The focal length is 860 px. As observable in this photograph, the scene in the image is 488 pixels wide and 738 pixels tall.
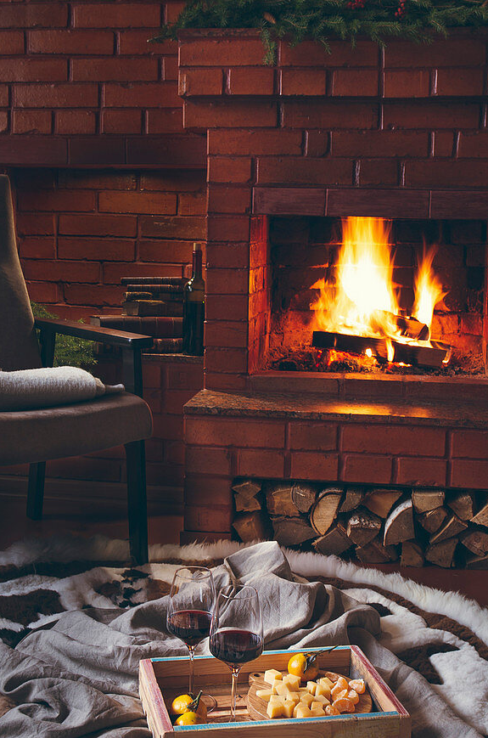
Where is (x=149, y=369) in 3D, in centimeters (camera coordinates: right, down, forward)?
(-30, 0, 275)

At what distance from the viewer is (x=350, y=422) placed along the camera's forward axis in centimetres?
228

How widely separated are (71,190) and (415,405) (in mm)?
1469

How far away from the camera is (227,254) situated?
95.9 inches

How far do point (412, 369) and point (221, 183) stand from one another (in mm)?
781

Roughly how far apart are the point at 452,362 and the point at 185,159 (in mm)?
1080

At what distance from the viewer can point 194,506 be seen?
7.78ft

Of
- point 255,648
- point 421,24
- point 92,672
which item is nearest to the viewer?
point 255,648

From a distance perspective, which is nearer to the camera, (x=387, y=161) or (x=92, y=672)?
(x=92, y=672)

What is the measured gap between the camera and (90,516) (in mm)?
2638

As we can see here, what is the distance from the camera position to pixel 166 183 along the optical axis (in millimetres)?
2996

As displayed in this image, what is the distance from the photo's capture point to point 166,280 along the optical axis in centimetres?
285

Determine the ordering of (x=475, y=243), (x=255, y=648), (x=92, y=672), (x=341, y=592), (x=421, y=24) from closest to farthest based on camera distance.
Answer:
1. (x=255, y=648)
2. (x=92, y=672)
3. (x=341, y=592)
4. (x=421, y=24)
5. (x=475, y=243)

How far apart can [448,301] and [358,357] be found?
1.21 ft

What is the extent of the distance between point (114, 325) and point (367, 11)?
3.87ft

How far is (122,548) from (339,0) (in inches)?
60.1

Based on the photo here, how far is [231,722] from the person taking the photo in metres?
1.28

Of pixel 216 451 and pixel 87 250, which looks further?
pixel 87 250

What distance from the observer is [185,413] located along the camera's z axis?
234cm

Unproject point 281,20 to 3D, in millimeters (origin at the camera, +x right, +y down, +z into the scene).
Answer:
(99, -918, 2281)

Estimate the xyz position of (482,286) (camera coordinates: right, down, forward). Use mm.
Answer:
(758, -262, 2716)

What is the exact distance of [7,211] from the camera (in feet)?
8.41
